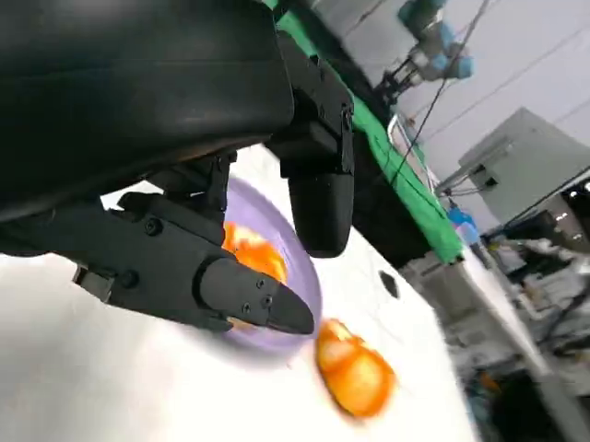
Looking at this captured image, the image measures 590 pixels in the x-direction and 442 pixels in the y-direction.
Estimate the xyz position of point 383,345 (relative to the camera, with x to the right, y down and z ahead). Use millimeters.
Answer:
(118, 174, 508)

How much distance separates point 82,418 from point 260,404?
0.433 ft

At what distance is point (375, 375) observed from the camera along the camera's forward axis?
0.354 metres

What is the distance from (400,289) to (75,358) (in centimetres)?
59.4

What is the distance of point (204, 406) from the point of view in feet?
0.803

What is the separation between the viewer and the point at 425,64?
1175 millimetres

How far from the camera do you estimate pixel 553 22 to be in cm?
178.8

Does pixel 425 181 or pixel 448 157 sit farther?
pixel 448 157

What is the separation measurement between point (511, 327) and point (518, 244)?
126.9 cm

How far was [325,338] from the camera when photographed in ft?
1.226

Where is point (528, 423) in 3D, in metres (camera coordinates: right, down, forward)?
(1.203, 1.063, 1.888)

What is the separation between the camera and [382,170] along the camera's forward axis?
0.885 metres

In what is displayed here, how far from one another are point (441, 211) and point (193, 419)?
94.1cm

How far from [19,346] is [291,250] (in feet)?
0.910

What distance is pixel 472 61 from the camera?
4.228 feet

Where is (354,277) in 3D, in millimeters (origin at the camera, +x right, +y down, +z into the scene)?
(85, 86, 567)

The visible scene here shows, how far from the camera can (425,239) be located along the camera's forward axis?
38.42 inches

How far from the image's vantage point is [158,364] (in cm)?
23.8

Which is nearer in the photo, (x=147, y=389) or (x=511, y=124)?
(x=147, y=389)

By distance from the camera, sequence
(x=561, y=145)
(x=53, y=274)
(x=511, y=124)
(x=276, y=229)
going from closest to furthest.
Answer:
1. (x=53, y=274)
2. (x=276, y=229)
3. (x=561, y=145)
4. (x=511, y=124)

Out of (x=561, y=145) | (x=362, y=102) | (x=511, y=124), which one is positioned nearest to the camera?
(x=362, y=102)

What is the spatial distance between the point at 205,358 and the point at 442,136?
84.72 inches
